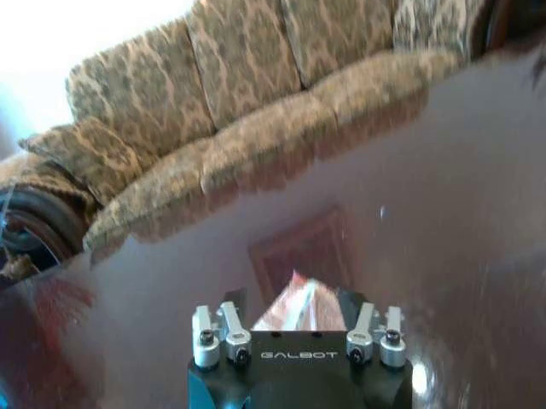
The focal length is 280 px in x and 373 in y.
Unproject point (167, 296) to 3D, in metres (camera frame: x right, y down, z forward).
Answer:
(-0.173, 0.105, 0.443)

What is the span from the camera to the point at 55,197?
1.129 metres

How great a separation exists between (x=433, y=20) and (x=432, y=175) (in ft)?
3.561

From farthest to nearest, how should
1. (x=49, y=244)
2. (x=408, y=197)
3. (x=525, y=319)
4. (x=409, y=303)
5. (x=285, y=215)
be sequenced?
(x=49, y=244) > (x=285, y=215) > (x=408, y=197) > (x=409, y=303) > (x=525, y=319)

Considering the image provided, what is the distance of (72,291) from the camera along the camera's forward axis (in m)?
0.597

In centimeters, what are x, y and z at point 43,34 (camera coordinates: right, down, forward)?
(-143.0, -80.6, 169.5)

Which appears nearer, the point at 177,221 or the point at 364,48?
the point at 177,221

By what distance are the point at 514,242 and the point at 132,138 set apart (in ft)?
5.582

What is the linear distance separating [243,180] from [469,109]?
0.491 meters

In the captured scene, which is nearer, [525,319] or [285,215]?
[525,319]

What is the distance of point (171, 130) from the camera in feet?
5.198

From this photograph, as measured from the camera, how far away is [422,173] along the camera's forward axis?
42.9 centimetres

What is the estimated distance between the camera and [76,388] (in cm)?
36.2

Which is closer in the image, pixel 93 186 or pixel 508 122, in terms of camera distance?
pixel 508 122

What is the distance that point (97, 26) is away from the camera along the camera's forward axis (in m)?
1.708

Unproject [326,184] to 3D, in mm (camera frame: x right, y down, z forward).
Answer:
(94, -36, 523)

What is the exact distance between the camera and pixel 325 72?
5.088 feet

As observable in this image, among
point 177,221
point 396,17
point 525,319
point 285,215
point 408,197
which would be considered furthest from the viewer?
point 396,17

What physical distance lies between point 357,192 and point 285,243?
13.8 cm

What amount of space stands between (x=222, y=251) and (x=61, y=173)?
3.669 ft

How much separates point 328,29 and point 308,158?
1094mm

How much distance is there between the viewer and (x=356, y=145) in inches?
23.60

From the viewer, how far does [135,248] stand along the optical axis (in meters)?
0.647
